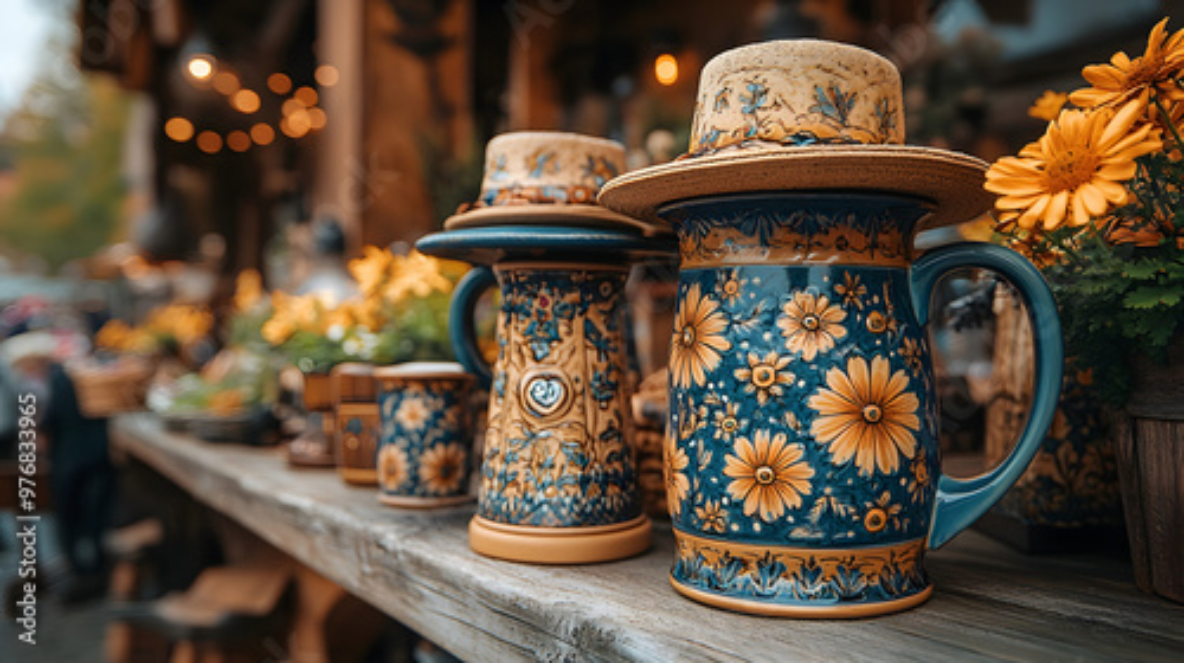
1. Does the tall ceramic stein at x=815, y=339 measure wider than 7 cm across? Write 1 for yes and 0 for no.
1
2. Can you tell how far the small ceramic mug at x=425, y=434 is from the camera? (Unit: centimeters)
Around 73.2 cm
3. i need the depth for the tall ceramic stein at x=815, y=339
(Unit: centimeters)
Around 48.7 cm
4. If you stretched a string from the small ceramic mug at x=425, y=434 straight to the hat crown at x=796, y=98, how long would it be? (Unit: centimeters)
Around 35.1 cm
